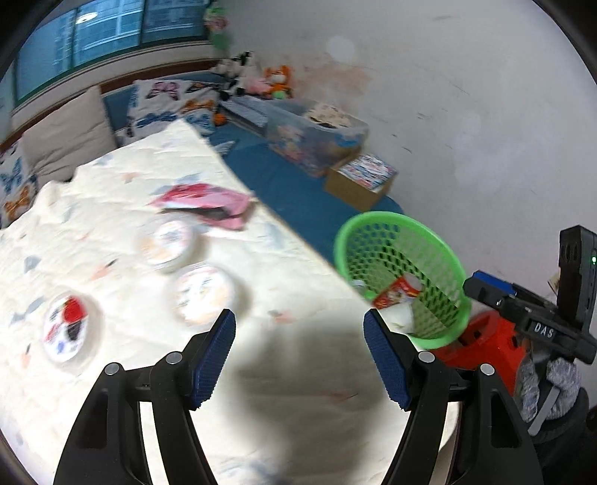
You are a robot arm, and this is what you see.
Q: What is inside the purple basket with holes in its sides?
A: The basket is green, not purple; it holds a red packet and something white.
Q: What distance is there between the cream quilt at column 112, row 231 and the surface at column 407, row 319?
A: Just about 509 millimeters.
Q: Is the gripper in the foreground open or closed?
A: The gripper is open.
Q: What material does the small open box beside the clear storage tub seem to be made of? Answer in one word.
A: Cardboard
